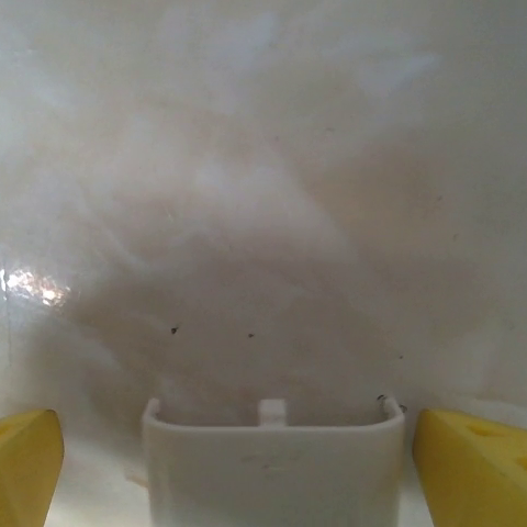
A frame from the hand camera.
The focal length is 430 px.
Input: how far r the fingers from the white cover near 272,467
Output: ~1.1 cm
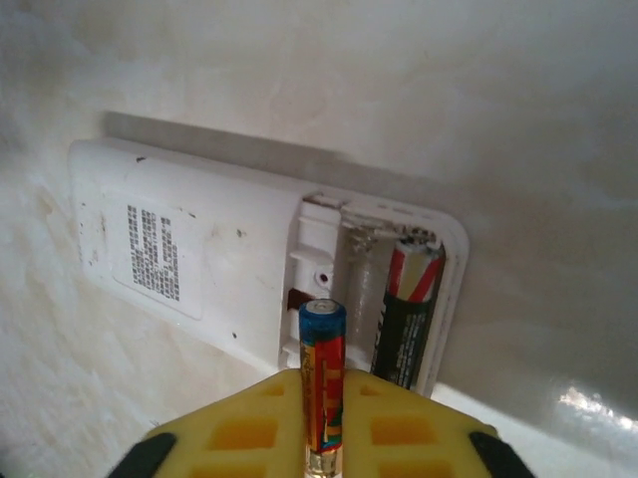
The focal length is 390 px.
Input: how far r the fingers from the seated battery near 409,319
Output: ~2.9 cm
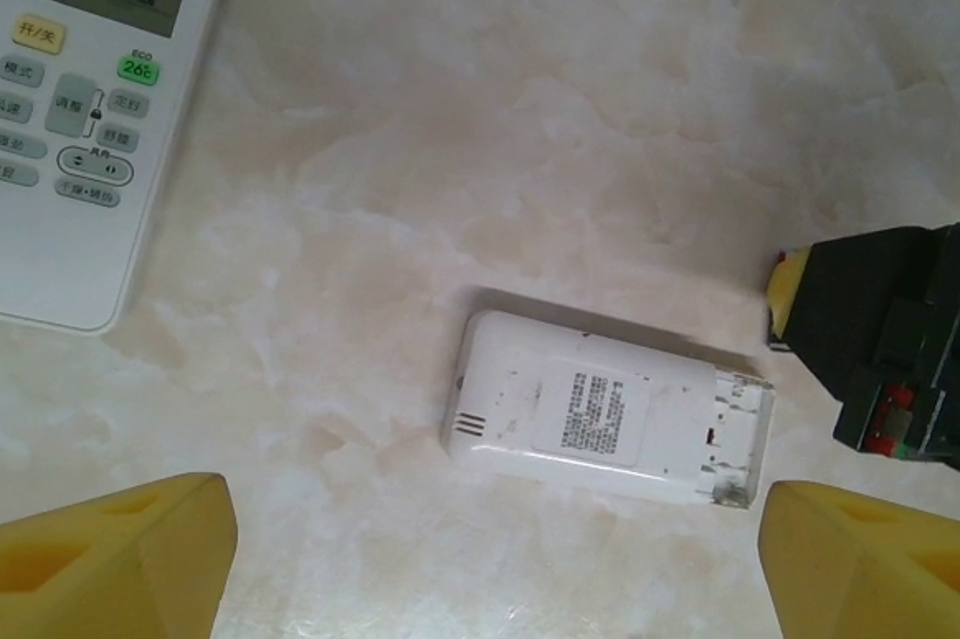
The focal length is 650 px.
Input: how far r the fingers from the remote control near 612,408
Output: ~13.8 cm
